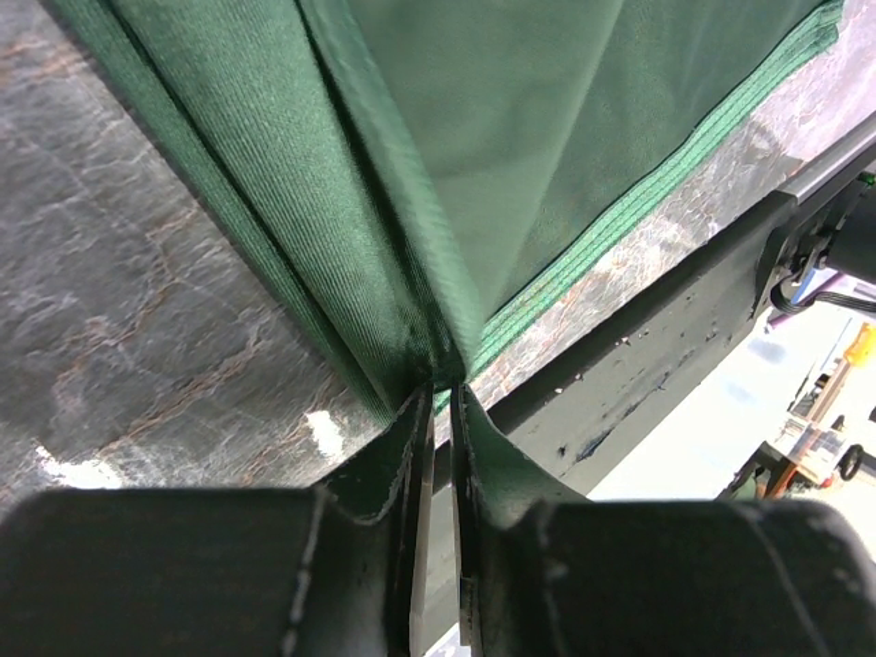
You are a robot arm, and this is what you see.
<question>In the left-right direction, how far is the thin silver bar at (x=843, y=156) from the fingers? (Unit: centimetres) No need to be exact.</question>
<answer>26 centimetres to the right</answer>
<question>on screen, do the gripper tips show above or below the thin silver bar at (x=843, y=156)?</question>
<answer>below</answer>
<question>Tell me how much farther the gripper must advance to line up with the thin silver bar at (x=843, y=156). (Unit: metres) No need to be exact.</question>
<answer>0.22 metres</answer>
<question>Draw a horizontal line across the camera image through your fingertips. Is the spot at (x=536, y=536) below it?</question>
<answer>yes</answer>
